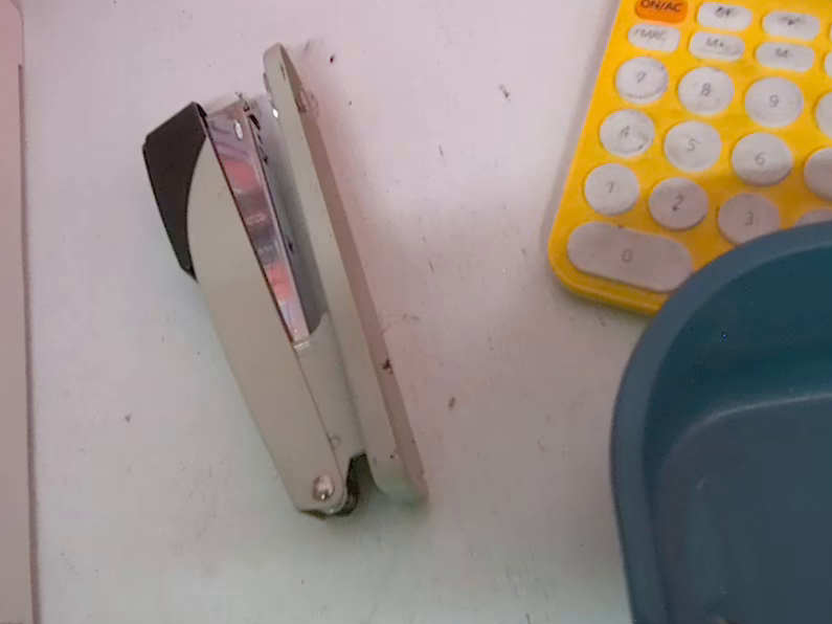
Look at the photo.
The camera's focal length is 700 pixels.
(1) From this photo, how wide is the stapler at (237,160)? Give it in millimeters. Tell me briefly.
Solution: roughly 49 millimetres
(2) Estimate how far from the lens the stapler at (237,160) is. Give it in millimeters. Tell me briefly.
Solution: Its depth is about 240 millimetres.
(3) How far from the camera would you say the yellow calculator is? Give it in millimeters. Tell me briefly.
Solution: Roughly 220 millimetres.
